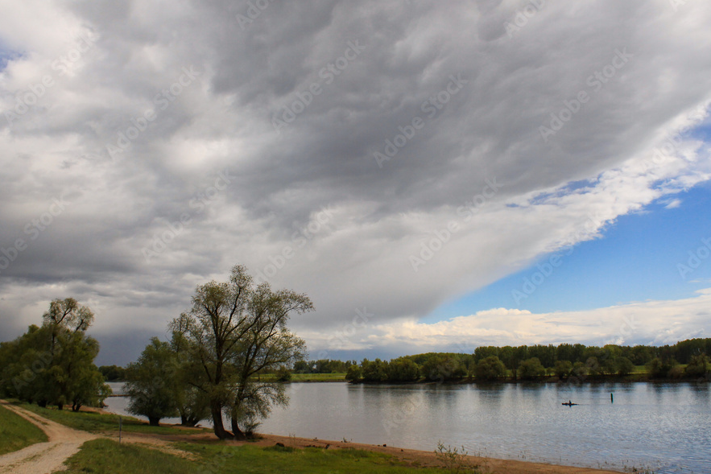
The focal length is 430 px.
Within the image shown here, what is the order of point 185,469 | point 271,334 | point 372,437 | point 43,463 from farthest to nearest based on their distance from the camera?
1. point 372,437
2. point 271,334
3. point 185,469
4. point 43,463

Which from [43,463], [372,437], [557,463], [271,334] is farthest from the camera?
[372,437]

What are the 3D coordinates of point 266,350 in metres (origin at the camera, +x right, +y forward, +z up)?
(-8.43, 40.64, -10.85)

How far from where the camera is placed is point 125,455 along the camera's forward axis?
21.5 meters

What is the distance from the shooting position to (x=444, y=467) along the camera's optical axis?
3019 cm

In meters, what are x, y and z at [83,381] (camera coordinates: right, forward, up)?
(-37.40, 59.58, -20.01)

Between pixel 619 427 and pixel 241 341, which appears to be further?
pixel 619 427

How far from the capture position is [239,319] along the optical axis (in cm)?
4110

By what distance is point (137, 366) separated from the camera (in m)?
53.9

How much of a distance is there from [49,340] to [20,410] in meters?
16.2

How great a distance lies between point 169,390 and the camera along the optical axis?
52881 millimetres

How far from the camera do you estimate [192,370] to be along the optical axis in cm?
3993

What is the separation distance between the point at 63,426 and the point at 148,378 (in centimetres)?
1581

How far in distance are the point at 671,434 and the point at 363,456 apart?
36164 mm

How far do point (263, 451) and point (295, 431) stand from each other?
25777 mm

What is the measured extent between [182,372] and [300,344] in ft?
36.3

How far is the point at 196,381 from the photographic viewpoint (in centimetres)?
3998

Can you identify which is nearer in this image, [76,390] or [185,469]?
[185,469]

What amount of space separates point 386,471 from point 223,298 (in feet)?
69.6

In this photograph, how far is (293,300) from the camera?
134 ft

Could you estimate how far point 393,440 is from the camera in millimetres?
48317

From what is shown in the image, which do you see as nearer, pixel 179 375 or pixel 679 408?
pixel 179 375

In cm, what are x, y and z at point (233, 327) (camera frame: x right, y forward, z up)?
(-1153, 4099, -877)
